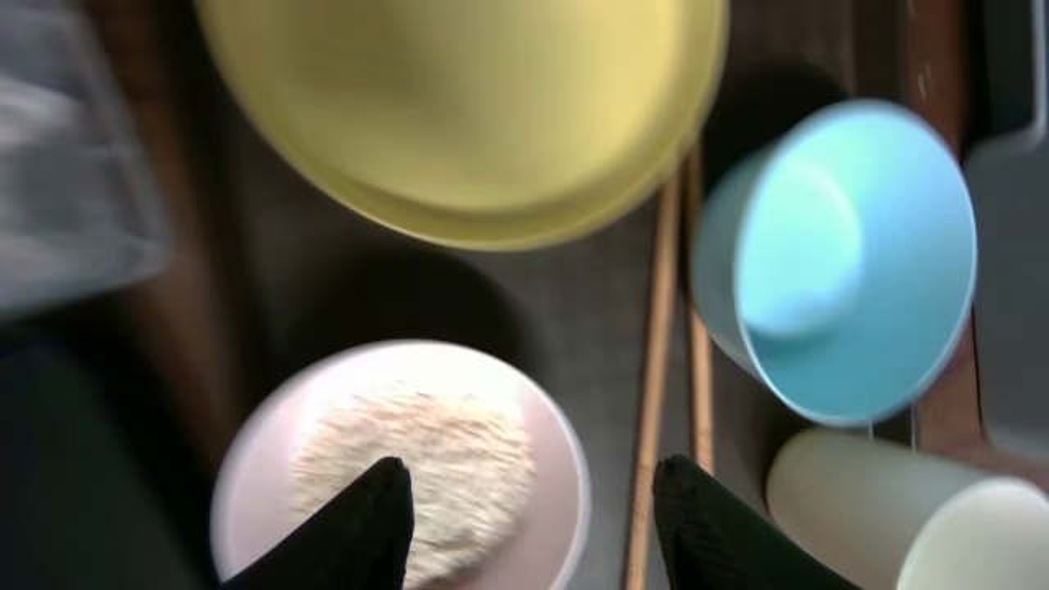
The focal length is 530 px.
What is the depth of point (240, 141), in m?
0.20
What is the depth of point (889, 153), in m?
0.21
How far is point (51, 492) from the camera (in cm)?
19.6
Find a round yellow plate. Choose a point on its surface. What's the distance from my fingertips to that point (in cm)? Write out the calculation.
Where the fingertips would meet: at (523, 485), depth ≈ 9.5 cm
Round yellow plate: at (489, 120), depth ≈ 21.2 cm
Forward = object depth - fingertip depth = 21.2 - 9.5 = 11.7 cm
Right of the fingertips ≈ -1.5 cm
Down from the fingertips ≈ -10.4 cm
Distance = √(forward² + right² + down²) = √(11.7² + (-1.5)² + (-10.4)²) = 15.7 cm
